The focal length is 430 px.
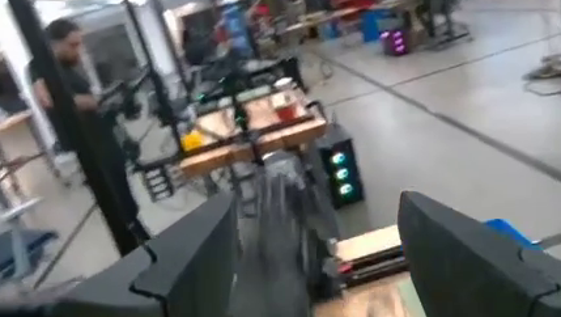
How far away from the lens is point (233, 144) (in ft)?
7.244

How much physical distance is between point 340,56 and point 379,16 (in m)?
0.885

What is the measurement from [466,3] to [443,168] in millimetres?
4182

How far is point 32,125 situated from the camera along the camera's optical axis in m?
4.861

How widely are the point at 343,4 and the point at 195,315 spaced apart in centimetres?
612.7

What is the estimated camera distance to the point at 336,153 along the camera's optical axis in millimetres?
2860

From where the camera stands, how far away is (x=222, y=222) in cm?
8.9

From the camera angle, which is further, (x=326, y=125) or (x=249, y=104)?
(x=249, y=104)

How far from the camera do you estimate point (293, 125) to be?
7.367 feet

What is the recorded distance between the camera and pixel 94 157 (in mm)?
817

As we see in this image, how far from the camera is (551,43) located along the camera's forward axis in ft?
15.412

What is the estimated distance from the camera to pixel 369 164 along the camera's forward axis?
3514mm

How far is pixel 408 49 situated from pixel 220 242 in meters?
6.471

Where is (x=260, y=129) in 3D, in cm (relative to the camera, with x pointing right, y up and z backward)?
(-10.5, 16.0, -228.3)

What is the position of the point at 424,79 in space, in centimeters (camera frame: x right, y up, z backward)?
(177.2, 97.6, -517.8)

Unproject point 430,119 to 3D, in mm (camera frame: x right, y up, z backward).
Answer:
(1423, 367, -3996)

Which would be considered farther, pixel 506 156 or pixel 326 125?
pixel 506 156

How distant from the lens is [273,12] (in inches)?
222.32

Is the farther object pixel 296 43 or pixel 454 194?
pixel 296 43

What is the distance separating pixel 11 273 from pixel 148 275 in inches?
113.15

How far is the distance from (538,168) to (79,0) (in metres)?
4.670

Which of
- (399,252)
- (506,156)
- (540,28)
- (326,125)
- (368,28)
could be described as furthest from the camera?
(368,28)

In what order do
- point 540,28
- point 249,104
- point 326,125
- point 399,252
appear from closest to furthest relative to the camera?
point 399,252 → point 326,125 → point 249,104 → point 540,28
